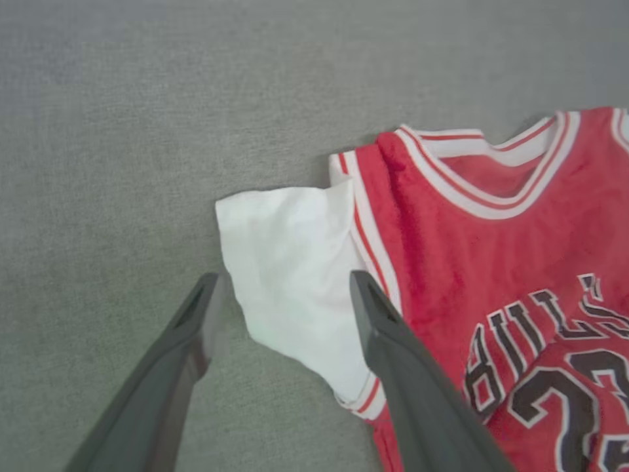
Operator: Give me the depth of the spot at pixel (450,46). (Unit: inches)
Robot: 10.6
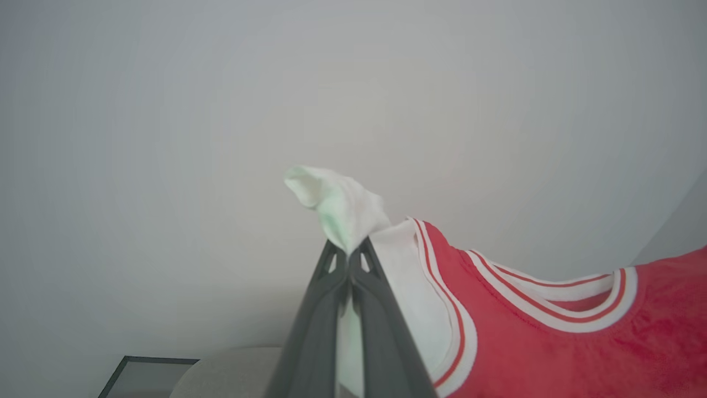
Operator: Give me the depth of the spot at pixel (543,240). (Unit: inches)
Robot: 20.5
